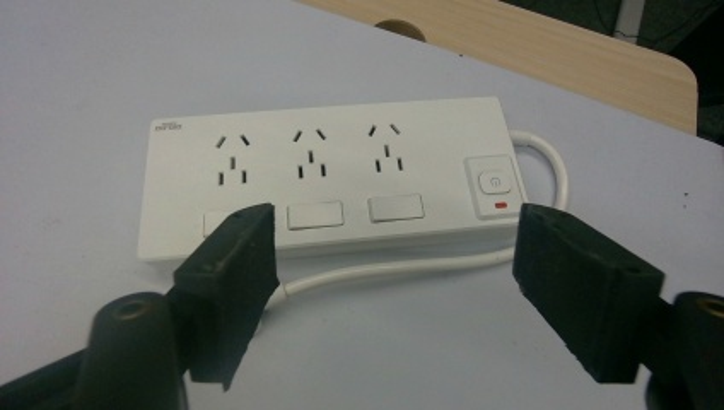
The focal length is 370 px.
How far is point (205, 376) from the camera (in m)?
0.07
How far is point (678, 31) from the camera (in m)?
1.14
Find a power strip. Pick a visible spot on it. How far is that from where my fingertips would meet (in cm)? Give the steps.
Where the fingertips would meet: pixel (390, 226), depth ≈ 11.2 cm
Power strip: pixel (381, 175), depth ≈ 21.0 cm
Forward = object depth − fingertip depth = 21.0 − 11.2 = 9.8 cm
Right of the fingertips ≈ 0.3 cm
Down from the fingertips ≈ -2.3 cm
Straight-line distance = √(forward² + right² + down²) = √(9.8² + 0.3² + (-2.3)²) = 10.1 cm
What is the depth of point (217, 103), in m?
0.25
